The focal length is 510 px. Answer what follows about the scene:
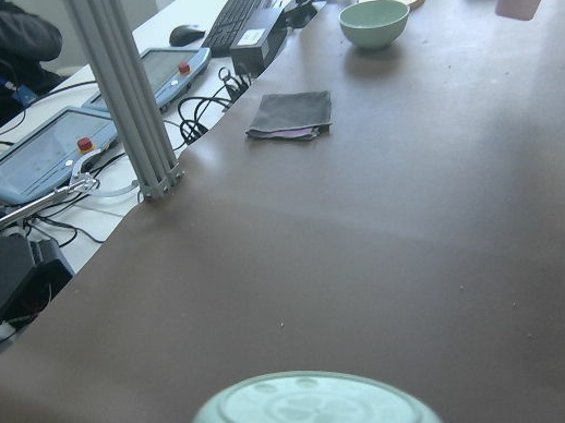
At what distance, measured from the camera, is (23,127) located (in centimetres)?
121.8

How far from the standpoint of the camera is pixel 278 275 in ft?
1.974

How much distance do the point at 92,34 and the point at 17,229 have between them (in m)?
0.449

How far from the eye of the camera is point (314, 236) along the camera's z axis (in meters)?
0.640

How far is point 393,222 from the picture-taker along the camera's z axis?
636 millimetres

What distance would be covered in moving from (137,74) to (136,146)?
0.311 feet

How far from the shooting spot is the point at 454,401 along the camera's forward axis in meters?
0.455

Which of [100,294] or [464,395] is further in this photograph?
[100,294]

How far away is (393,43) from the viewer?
3.294ft

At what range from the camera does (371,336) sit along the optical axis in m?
0.519

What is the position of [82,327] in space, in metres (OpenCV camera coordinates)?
(-0.235, 0.137, 0.589)

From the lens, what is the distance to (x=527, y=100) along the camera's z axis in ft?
2.569

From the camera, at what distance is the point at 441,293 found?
0.544 m

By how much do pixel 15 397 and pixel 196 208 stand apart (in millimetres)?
322

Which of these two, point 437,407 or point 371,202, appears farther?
point 371,202

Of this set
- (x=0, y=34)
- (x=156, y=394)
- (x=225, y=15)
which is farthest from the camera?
(x=225, y=15)

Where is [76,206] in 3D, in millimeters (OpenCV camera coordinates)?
(-390, -9, 952)

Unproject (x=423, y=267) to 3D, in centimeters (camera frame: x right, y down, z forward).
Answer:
(15.8, 6.3, 57.5)

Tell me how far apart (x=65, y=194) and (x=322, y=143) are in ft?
1.611

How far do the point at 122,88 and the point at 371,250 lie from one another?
37.0cm

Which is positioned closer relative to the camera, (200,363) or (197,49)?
(200,363)

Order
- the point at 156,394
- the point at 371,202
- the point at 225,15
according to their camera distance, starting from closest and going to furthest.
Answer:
the point at 156,394 < the point at 371,202 < the point at 225,15

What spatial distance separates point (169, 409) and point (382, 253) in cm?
29.0
